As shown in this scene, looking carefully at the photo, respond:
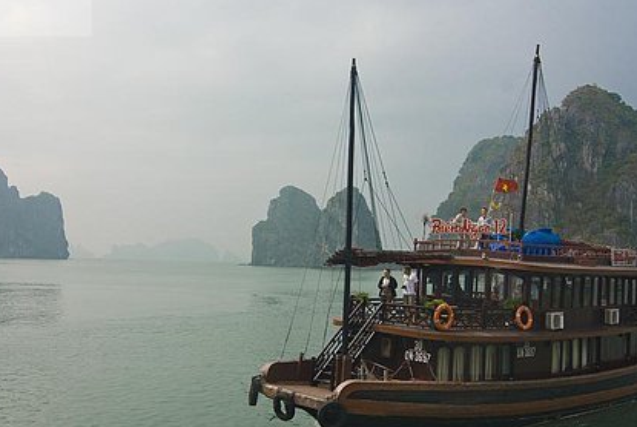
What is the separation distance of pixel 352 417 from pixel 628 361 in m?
13.6

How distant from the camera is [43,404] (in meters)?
23.9

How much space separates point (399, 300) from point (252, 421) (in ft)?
21.1

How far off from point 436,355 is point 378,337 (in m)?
1.98

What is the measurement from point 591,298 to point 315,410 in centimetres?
1074

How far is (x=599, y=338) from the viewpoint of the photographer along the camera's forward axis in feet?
74.0

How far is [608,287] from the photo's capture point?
73.8 feet

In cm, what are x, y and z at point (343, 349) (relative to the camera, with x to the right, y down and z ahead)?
(69, 381, 1822)

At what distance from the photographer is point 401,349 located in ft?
62.1

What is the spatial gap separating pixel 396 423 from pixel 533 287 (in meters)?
6.25

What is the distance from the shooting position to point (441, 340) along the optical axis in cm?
1749

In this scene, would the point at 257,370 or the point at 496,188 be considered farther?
the point at 257,370

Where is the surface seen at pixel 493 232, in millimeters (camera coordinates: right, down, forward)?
(5550, 621, 20720)

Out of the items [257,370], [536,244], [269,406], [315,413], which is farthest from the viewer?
[257,370]

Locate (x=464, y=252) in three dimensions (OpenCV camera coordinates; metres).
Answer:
(4.32, 1.17, 19.33)

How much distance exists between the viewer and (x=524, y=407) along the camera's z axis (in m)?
18.7

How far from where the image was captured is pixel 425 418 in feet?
55.5

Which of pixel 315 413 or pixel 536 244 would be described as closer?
pixel 315 413

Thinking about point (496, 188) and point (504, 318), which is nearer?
point (504, 318)

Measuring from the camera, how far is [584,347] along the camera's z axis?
21.8 m

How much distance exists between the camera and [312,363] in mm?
19225

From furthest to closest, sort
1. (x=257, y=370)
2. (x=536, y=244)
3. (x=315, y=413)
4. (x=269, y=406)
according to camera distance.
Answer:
(x=257, y=370) > (x=269, y=406) > (x=536, y=244) > (x=315, y=413)

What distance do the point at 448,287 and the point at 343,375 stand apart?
4.80 m
